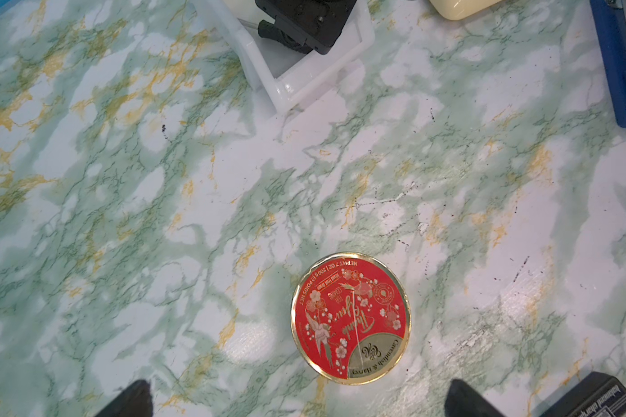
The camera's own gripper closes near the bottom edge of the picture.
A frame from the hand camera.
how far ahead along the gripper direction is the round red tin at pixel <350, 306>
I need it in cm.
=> About 13.3 cm.
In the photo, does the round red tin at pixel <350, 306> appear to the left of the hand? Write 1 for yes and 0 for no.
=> 0
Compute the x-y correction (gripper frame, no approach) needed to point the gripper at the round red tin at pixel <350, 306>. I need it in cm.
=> 4.9 cm right; 8.2 cm down.
